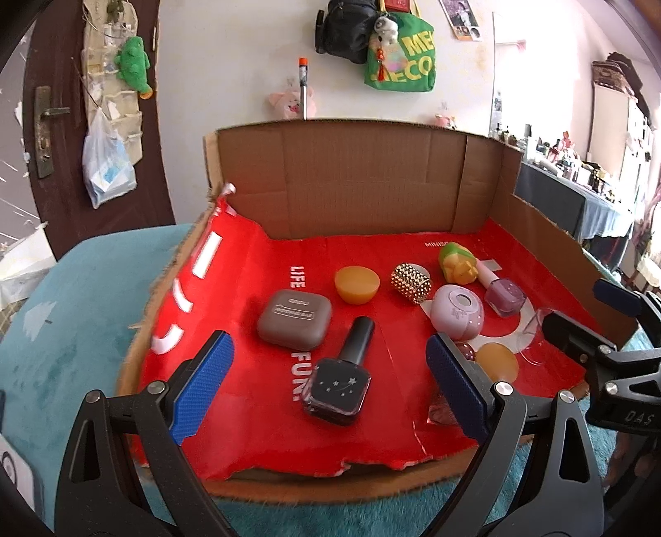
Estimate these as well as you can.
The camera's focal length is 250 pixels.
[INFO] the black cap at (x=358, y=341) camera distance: 15.9cm
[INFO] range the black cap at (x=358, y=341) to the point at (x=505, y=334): 13.5cm
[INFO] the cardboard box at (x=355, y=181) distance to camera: 26.6cm
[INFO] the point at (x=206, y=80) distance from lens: 82.2cm
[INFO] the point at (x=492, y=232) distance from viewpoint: 29.6cm
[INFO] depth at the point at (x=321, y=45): 76.0cm
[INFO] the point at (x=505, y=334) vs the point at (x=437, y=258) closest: the point at (x=505, y=334)
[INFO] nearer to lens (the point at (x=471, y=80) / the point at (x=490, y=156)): the point at (x=490, y=156)
